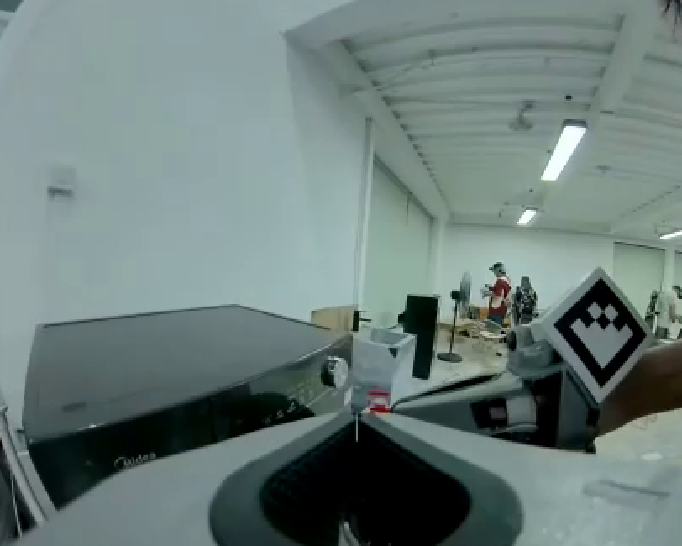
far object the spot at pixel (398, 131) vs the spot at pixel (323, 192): spot at pixel (398, 131)
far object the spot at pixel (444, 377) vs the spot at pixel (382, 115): spot at pixel (444, 377)
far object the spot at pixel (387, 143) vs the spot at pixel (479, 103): spot at pixel (387, 143)
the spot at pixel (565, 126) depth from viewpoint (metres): 1.33
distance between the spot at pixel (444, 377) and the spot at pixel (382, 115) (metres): 2.97
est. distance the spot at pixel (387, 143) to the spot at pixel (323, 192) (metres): 1.26
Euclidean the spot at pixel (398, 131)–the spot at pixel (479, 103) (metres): 0.88
